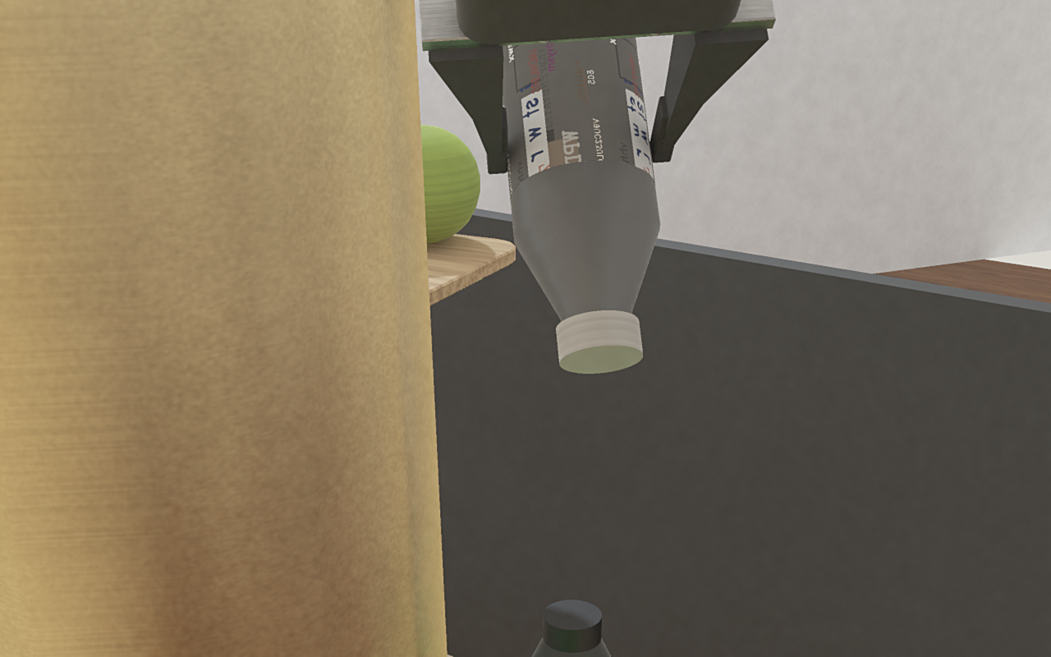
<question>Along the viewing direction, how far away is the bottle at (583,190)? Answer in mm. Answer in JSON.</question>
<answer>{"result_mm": 468}</answer>
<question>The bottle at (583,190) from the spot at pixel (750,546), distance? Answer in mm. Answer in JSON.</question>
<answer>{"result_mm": 558}</answer>
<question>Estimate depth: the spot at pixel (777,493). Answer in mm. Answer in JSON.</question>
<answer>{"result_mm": 941}</answer>
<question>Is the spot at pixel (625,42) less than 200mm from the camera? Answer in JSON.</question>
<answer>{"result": false}</answer>
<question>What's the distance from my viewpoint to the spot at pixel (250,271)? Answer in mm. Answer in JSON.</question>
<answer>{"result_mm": 158}</answer>
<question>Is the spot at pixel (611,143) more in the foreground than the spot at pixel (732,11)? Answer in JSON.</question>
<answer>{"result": false}</answer>
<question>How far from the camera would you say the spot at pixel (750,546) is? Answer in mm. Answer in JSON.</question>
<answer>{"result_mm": 966}</answer>
